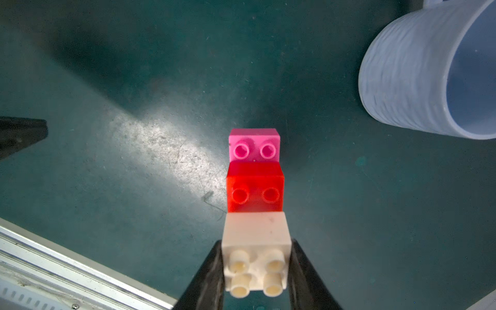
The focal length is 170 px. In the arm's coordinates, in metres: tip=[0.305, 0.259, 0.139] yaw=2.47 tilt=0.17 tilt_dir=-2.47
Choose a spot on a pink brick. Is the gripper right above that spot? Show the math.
Pink brick: at (254, 143)
Spot straight below the gripper: (252, 251)
Error right in the picture ≈ 0.001 m
Error up in the picture ≈ 0.050 m
Picture right, in the arm's axes = (cos(yaw), sin(yaw)) = (cos(2.47), sin(2.47)) = (-0.783, 0.622)
Picture up, in the arm's axes = (-sin(yaw), cos(yaw)) = (-0.622, -0.783)
Move = error right × picture right + error up × picture up = 0.001 × (-0.783, 0.622) + 0.050 × (-0.622, -0.783) = (-0.032, -0.039) m
New position = tip + move = (0.305, 0.259) + (-0.032, -0.039) = (0.273, 0.220) m
Length of the move = √((-0.032)² + (-0.039)²) = 0.050 m
Lined up (within 0.02 m)? 0.050 ≥ 0.02, so no
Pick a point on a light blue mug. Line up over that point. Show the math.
Light blue mug: at (427, 75)
Spot straight below the gripper: (252, 251)
Error right in the picture ≈ 0.120 m
Error up in the picture ≈ 0.090 m
Picture right, in the arm's axes = (cos(yaw), sin(yaw)) = (cos(2.47), sin(2.47)) = (-0.783, 0.622)
Picture up, in the arm's axes = (-sin(yaw), cos(yaw)) = (-0.622, -0.783)
Move = error right × picture right + error up × picture up = 0.120 × (-0.783, 0.622) + 0.090 × (-0.622, -0.783) = (-0.150, 0.004) m
New position = tip + move = (0.305, 0.259) + (-0.150, 0.004) = (0.155, 0.263) m
Length of the move = √((-0.150)² + 0.004²) = 0.150 m
Lined up before the move (within 0.02 m)? 0.150 ≥ 0.02, so no
